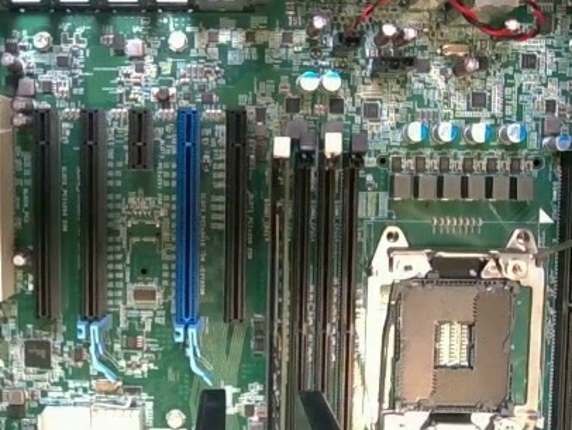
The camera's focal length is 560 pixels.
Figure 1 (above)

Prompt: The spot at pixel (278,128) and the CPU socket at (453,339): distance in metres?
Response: 0.120

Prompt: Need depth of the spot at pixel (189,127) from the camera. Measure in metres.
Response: 0.231

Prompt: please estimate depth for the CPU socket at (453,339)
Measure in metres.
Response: 0.255

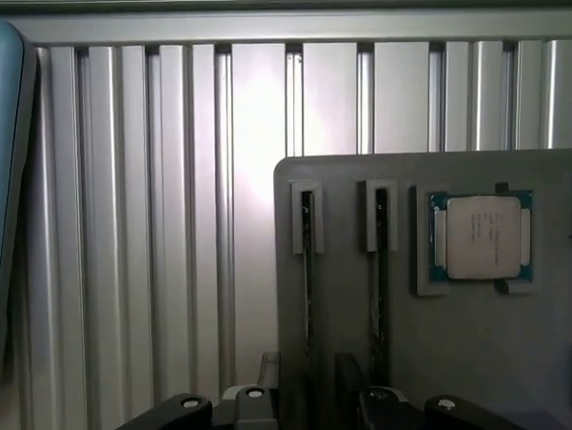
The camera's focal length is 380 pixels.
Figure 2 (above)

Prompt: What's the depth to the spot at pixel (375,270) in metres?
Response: 0.204

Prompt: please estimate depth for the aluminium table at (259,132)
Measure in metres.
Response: 0.212

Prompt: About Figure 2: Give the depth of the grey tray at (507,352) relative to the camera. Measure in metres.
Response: 0.205

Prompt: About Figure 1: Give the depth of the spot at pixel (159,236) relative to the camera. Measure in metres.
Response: 0.240

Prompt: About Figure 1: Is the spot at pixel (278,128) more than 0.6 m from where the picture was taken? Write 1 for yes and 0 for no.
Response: 0

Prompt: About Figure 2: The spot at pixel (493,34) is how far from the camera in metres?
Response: 0.209

